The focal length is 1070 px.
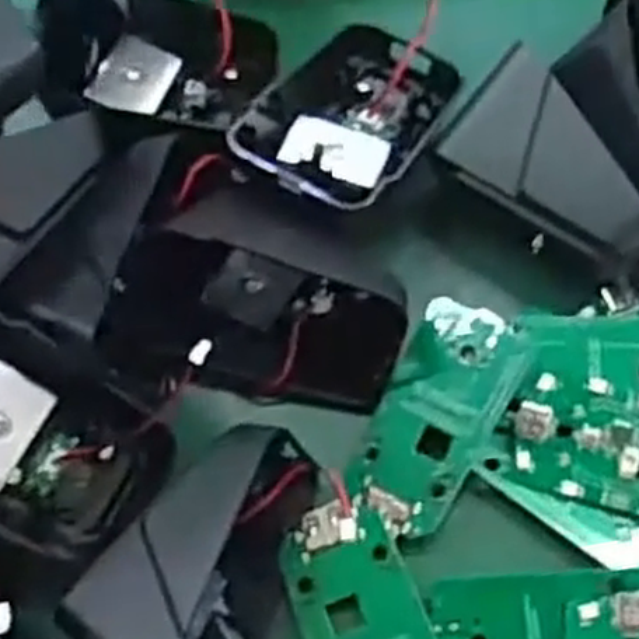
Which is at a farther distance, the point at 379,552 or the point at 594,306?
the point at 594,306

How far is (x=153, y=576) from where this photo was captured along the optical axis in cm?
24.7

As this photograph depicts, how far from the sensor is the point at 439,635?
10.53 inches

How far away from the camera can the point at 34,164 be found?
0.929ft

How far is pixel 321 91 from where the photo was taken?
1.049 ft

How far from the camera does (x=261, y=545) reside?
28.2 cm

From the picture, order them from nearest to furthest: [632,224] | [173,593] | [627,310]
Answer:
[173,593], [632,224], [627,310]

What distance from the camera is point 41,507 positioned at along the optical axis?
285 millimetres

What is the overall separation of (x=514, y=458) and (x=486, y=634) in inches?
1.77

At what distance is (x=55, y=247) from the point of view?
285 mm

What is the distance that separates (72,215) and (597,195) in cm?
13.8

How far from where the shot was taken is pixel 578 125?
280 millimetres

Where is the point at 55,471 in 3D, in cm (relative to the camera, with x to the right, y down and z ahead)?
(-6.7, 3.9, 28.4)

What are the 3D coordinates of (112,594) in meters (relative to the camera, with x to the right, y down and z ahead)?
(-0.046, 0.062, 0.250)

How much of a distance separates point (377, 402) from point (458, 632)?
0.205ft

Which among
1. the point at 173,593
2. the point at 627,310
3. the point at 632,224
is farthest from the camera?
the point at 627,310

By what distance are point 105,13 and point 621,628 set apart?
22.3 centimetres

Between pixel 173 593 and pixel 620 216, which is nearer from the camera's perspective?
pixel 173 593

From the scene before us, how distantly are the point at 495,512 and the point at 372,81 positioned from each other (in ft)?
0.44

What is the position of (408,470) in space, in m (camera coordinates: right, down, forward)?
(0.024, 0.040, 0.282)

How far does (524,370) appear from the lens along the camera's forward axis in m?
0.28

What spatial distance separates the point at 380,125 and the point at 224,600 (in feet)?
0.47
